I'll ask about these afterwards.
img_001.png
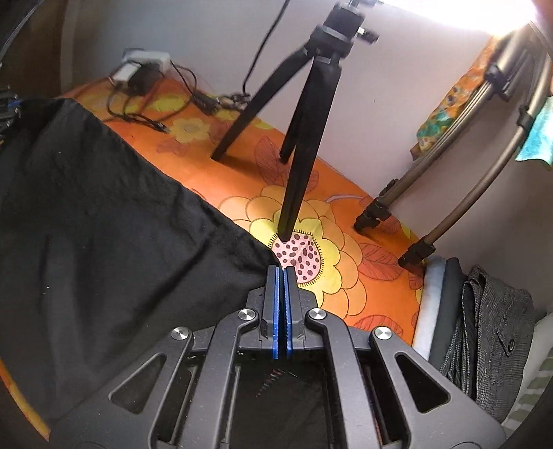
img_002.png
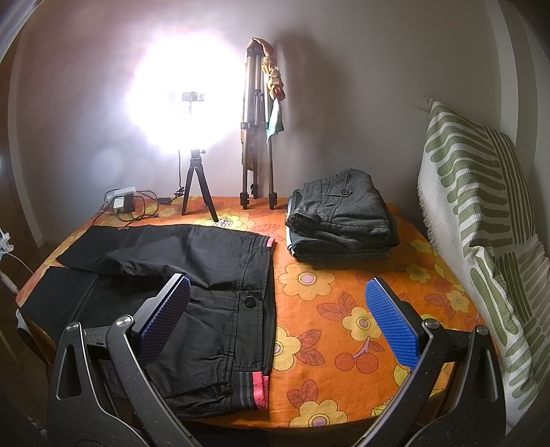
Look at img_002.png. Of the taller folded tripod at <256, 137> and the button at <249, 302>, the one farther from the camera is the taller folded tripod.
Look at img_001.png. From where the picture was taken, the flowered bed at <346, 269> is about 20.7 cm away.
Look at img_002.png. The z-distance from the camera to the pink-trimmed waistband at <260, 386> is 18.4 cm.
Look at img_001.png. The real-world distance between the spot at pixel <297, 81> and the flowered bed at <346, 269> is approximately 24.8 cm.
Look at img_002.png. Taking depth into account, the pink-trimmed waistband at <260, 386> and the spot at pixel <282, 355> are 5.3 cm apart.
